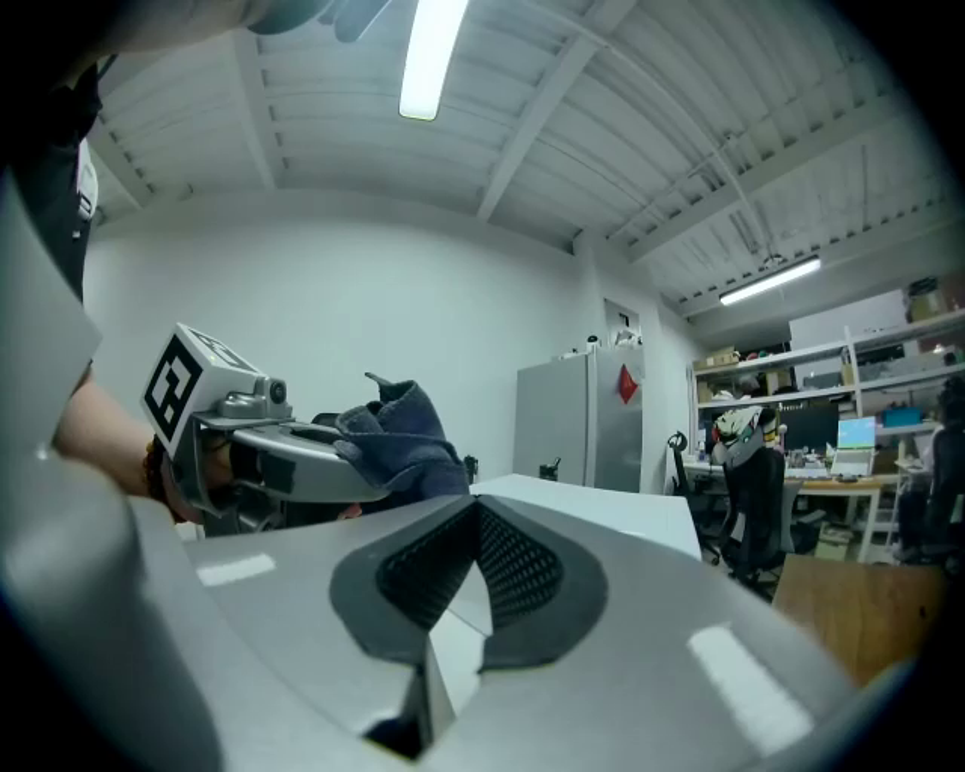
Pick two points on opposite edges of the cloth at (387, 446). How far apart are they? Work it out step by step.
Actual size ≈ 5.7 cm
Edges: (353, 464), (439, 421)
Size in the image = sqrt((439 - 353)^2 + (464 - 421)^2) = 96 px
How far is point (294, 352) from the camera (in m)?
1.053
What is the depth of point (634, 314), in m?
1.726
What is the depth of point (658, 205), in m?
1.312
